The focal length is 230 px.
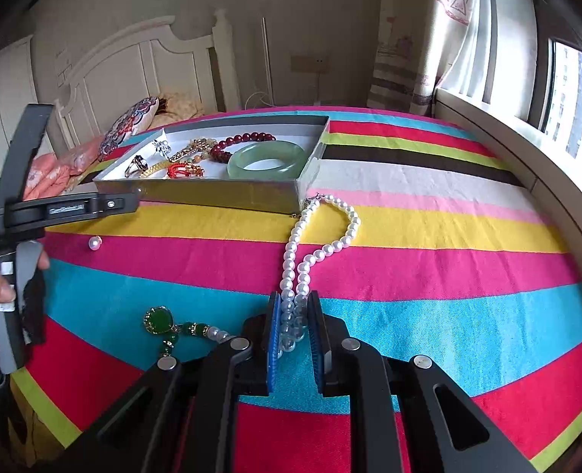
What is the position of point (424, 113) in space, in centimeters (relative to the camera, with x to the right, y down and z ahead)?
(36.0, -33.5, 49.4)

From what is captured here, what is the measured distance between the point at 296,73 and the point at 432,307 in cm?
111.7

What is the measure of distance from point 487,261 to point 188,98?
1253 mm

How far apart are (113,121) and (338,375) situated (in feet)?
5.591

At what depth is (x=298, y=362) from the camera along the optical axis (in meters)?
0.107

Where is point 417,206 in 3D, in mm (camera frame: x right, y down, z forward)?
(113, -28, 187)

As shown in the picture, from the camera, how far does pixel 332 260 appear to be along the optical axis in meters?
0.153

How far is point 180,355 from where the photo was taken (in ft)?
0.365

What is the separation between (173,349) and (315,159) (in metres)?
0.188

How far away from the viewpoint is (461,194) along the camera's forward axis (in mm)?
200

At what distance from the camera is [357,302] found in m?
0.130

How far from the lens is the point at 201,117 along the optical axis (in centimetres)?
46.3

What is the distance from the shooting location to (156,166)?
270mm

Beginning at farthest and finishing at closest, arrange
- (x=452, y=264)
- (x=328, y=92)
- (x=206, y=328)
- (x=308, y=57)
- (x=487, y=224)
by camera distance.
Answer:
(x=328, y=92), (x=308, y=57), (x=487, y=224), (x=452, y=264), (x=206, y=328)

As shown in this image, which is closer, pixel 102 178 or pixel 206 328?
pixel 206 328

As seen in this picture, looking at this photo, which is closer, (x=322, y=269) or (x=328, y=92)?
(x=322, y=269)

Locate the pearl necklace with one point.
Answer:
(320, 254)

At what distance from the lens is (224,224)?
7.36 inches
